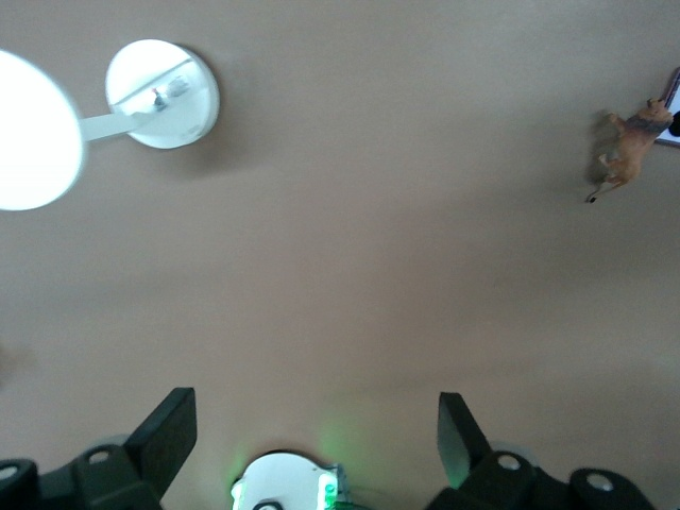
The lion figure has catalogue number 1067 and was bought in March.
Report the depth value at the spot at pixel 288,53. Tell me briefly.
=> Somewhere near 484 millimeters.
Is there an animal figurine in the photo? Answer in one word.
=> Yes
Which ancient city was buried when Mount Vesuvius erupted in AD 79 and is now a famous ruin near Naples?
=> Pompeii
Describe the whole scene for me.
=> The camera looks at a plain beige surface, with two black gripper fingers at the bottom and a white device with a green glow between them. A white object with a round base and a bright round head is at the upper left. A small brown lion figure is at the upper right, next to a dark-edged item that is partly out of view.
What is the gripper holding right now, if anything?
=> Nothing, it is empty.
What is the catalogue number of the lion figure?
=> 1067
